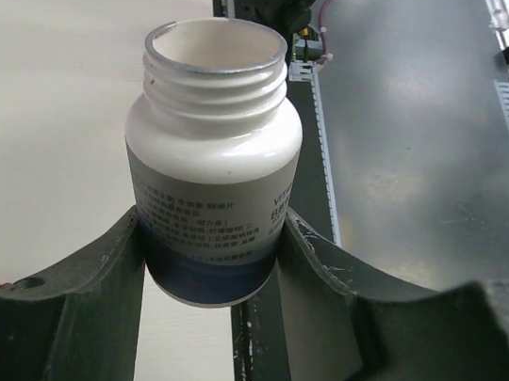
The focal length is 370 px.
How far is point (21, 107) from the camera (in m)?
0.429
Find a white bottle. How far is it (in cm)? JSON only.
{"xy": [213, 134], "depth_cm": 9.1}
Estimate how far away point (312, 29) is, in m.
0.555
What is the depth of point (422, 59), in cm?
60.4
